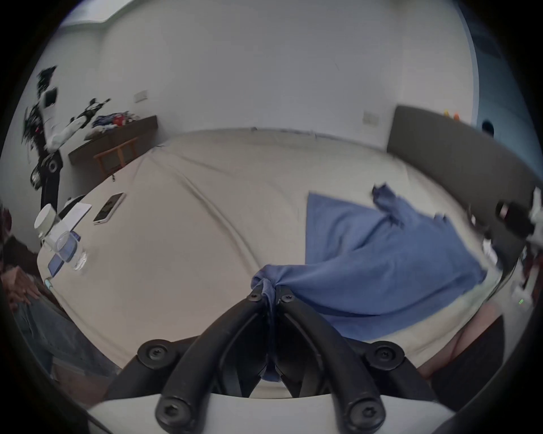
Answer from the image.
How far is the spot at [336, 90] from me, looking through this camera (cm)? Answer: That's 97.8 centimeters.
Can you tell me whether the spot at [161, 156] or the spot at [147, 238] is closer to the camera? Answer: The spot at [147, 238] is closer.
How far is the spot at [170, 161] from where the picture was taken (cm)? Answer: Maybe 60.1 centimeters.
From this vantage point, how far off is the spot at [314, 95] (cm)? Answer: Looks like 102.9 centimeters.
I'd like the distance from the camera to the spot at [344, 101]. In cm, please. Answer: About 103.1 centimeters.
